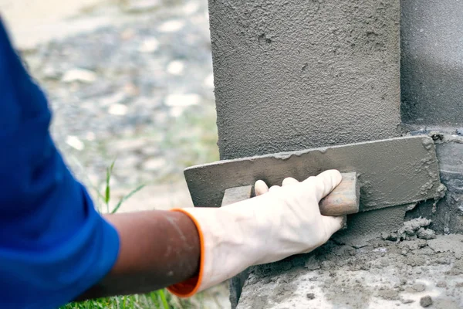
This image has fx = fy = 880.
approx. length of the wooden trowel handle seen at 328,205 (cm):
13.9
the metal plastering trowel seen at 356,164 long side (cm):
26.6
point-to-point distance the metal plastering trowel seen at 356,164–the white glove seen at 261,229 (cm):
15.6
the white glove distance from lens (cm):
83.0
